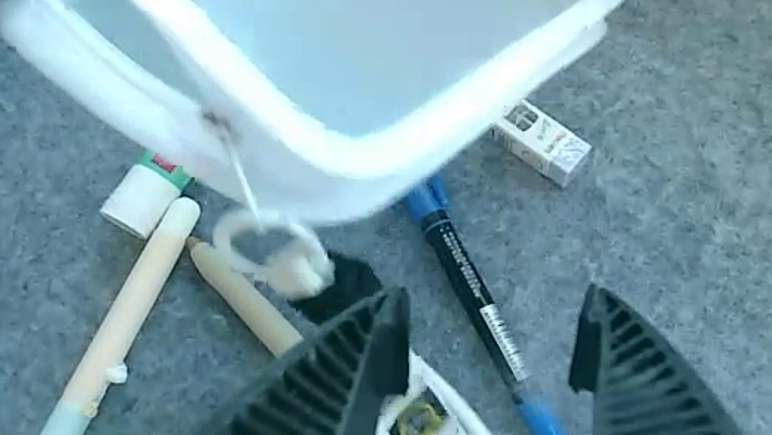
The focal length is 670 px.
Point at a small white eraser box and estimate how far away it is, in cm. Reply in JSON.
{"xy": [542, 140], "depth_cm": 25.3}
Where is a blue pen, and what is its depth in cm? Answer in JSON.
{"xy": [482, 318], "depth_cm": 22.9}
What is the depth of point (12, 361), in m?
0.230
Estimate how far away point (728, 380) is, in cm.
22.8
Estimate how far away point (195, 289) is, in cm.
24.2
